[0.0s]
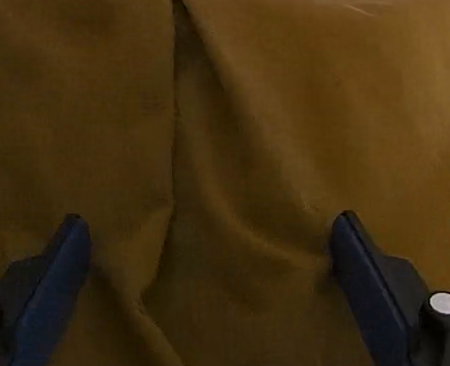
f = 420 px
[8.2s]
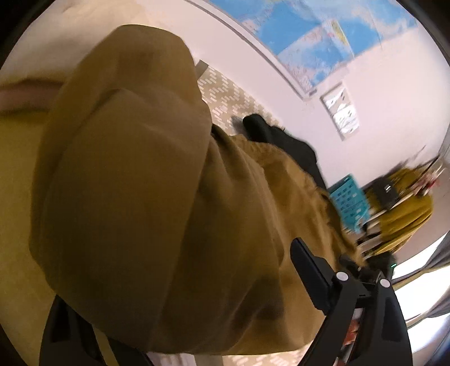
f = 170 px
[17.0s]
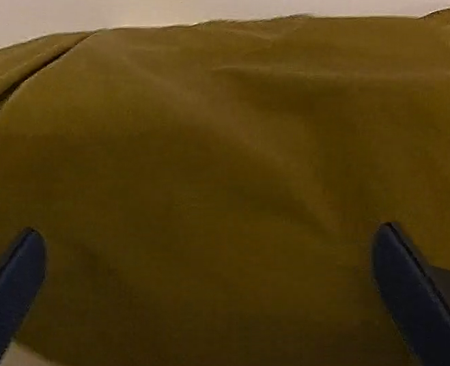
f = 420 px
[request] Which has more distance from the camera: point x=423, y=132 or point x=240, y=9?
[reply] Point x=240, y=9 is the farther one.
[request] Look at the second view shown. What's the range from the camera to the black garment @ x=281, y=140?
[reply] The camera is 321 millimetres from the black garment @ x=281, y=140.
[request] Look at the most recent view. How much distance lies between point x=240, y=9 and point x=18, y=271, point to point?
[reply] It comes to 272 millimetres.
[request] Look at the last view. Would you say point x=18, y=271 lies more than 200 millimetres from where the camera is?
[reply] Nope.
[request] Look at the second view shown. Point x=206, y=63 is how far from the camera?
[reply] I'd say 278 millimetres.
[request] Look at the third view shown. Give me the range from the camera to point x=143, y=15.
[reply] The camera is 315 millimetres from point x=143, y=15.
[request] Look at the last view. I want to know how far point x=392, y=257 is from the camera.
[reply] The depth is 101 millimetres.
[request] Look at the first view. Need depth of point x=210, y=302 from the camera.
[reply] The camera is 122 millimetres from point x=210, y=302.
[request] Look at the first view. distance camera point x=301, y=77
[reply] Depth: 142 millimetres.
